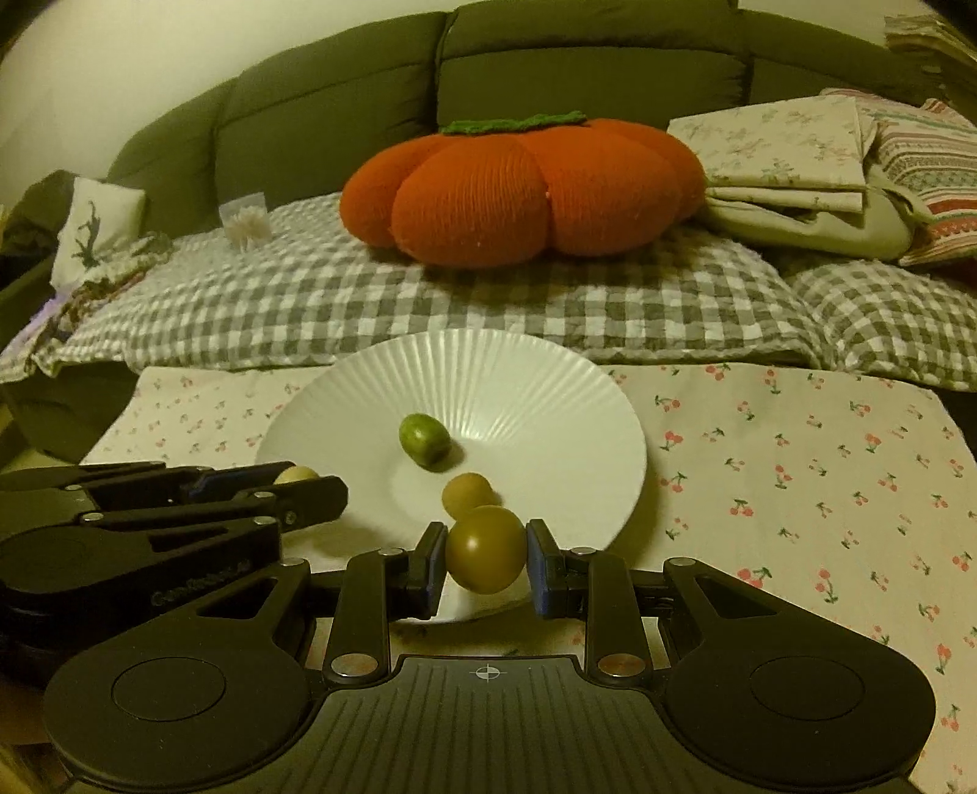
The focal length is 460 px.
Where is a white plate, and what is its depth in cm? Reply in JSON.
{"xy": [537, 420], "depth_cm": 27.4}
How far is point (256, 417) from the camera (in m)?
0.344
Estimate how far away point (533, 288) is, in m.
0.354
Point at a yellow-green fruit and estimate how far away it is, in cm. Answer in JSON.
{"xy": [486, 541], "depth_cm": 12.9}
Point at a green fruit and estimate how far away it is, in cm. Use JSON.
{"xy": [425, 439], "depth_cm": 25.8}
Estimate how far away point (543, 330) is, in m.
0.333
